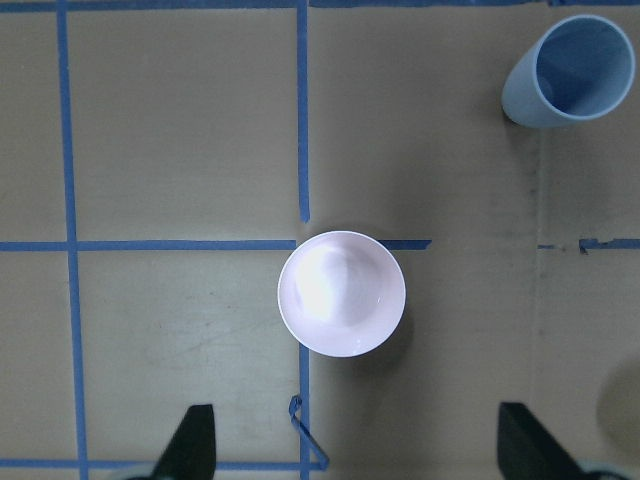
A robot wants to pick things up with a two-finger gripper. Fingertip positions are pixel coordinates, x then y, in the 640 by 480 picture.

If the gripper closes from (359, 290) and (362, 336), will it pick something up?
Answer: No

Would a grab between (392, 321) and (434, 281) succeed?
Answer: No

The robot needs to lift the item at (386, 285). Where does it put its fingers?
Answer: [[364, 286], [411, 281]]

